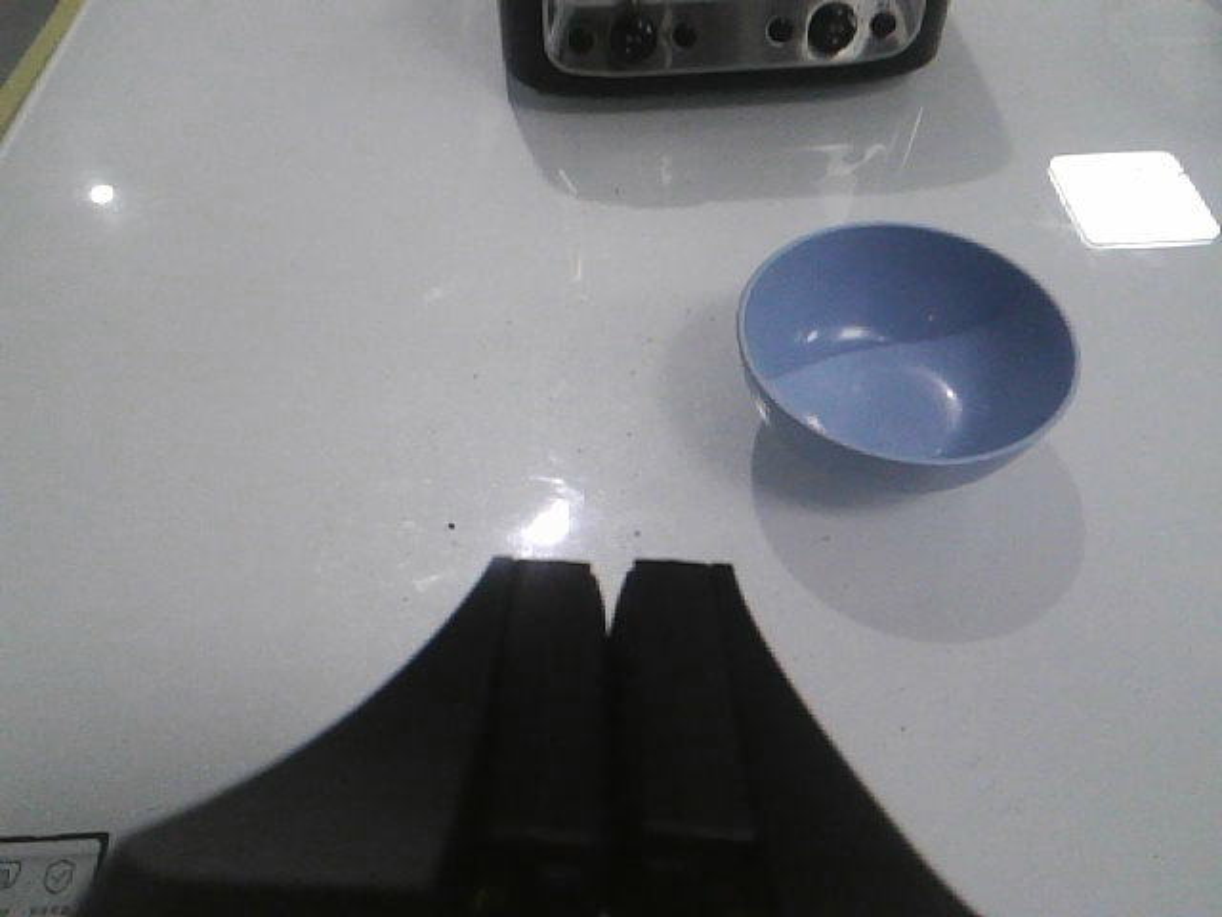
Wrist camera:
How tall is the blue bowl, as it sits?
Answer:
As it sits, the blue bowl is 56 mm tall.
